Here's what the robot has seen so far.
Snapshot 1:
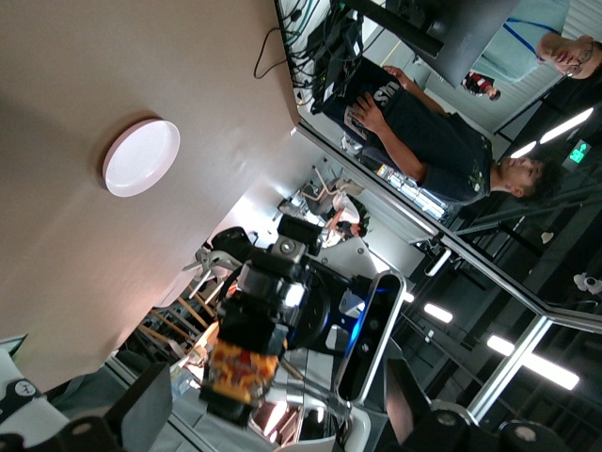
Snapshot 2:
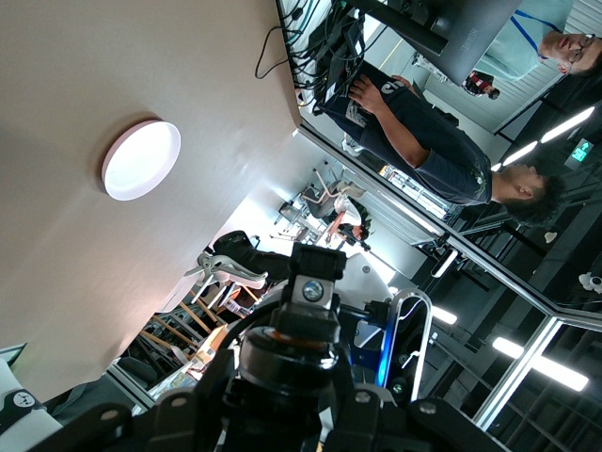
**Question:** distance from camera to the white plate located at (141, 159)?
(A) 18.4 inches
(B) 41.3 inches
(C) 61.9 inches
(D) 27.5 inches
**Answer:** (D) 27.5 inches

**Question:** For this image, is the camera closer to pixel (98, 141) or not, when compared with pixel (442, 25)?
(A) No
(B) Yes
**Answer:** (B) Yes

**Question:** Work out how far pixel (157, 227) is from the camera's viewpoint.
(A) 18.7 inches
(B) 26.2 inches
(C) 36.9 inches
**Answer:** (C) 36.9 inches

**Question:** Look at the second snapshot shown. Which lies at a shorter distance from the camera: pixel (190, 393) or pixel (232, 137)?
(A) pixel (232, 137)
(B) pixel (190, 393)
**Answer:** (B) pixel (190, 393)

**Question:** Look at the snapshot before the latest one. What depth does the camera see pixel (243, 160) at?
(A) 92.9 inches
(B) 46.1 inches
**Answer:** (B) 46.1 inches

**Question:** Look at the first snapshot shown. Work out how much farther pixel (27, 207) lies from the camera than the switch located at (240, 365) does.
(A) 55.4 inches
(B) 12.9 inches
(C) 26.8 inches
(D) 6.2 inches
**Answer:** (B) 12.9 inches

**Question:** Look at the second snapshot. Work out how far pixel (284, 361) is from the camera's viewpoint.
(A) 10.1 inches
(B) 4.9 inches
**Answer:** (B) 4.9 inches

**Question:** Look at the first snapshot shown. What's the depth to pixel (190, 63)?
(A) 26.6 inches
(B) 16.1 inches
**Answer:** (A) 26.6 inches

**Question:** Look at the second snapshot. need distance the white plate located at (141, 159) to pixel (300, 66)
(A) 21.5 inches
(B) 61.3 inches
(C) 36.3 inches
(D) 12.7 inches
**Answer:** (A) 21.5 inches

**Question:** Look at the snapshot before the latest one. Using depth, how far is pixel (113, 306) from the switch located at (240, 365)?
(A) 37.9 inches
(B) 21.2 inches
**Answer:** (A) 37.9 inches

